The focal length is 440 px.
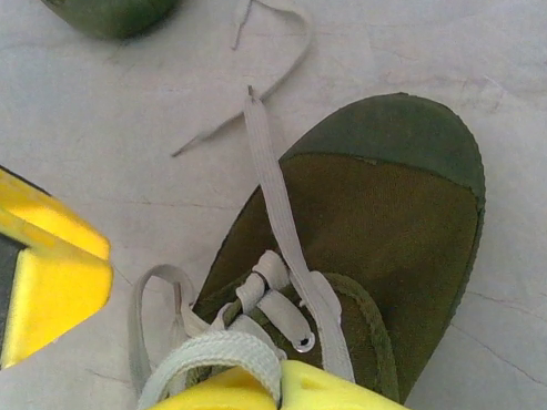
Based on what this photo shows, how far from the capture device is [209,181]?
0.830 feet

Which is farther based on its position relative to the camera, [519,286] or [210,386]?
[519,286]

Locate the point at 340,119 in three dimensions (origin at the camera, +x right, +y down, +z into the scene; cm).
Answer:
(3.0, -3.9, 20.0)

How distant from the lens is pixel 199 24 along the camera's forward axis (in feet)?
1.003

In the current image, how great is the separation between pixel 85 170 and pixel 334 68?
0.171 m

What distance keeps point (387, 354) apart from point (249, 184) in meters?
0.126

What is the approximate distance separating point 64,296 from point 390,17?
0.758ft

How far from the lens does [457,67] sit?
233mm

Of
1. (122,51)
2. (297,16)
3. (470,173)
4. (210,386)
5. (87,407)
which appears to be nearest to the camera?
(210,386)

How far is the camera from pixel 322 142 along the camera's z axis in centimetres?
19.7

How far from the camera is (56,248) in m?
0.124

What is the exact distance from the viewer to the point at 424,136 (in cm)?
18.2

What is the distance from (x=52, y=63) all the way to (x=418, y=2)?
270 mm

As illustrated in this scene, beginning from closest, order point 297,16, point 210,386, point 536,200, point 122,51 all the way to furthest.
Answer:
1. point 210,386
2. point 536,200
3. point 297,16
4. point 122,51

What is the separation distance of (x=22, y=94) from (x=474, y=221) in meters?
0.333

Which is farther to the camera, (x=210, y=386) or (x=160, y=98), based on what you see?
(x=160, y=98)

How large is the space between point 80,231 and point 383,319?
0.391 feet

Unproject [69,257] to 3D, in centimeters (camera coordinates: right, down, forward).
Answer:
(-5.9, 1.5, 12.5)

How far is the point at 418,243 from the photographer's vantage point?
162 millimetres

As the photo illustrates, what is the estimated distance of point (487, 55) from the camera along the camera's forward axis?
0.230 metres

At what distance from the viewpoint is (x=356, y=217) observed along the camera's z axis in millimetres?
171

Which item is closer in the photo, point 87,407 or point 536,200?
point 536,200

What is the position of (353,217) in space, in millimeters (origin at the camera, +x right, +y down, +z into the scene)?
(31, 5, 172)
